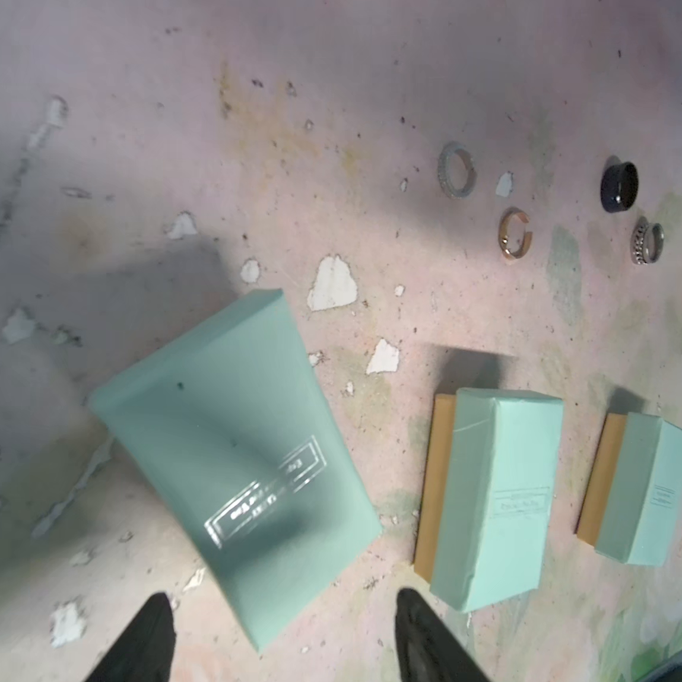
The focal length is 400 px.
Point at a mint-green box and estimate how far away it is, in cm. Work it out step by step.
Location: (219, 414)
Edge pixels: (178, 519), (331, 413)
Size in the image = sqrt((331 - 178)^2 + (519 - 413)^2) = 186 px
Physical size: about 4.5 cm
Distance = focal length * physical size / size in the image = 400 * 4.5 / 186 = 9.7 cm
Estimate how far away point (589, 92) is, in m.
0.193
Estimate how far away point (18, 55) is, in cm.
8.9
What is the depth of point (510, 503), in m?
0.155
